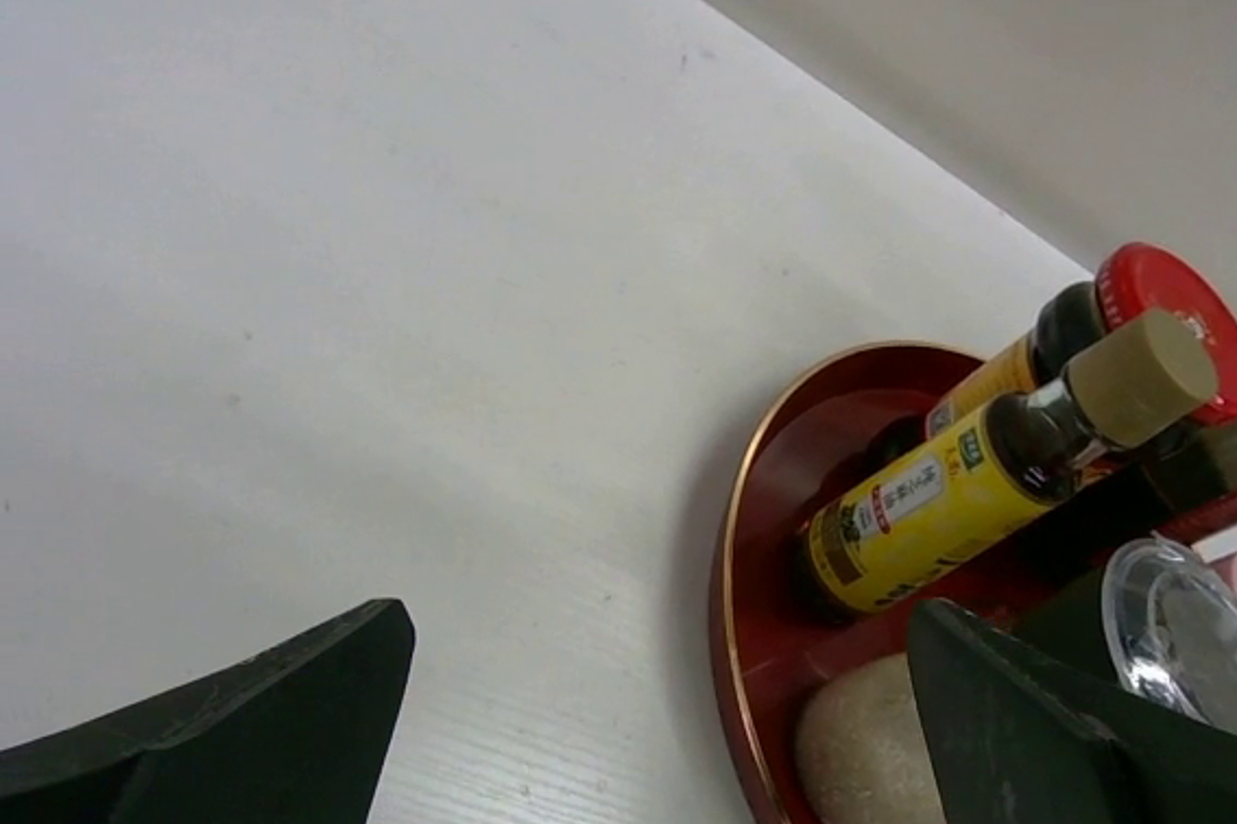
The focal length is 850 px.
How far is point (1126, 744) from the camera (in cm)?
8.0
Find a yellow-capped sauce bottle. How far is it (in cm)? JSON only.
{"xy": [1011, 458], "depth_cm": 24.1}
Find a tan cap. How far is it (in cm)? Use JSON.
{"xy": [1146, 376], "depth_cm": 21.0}
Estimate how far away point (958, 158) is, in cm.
55.3
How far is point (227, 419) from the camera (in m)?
0.250
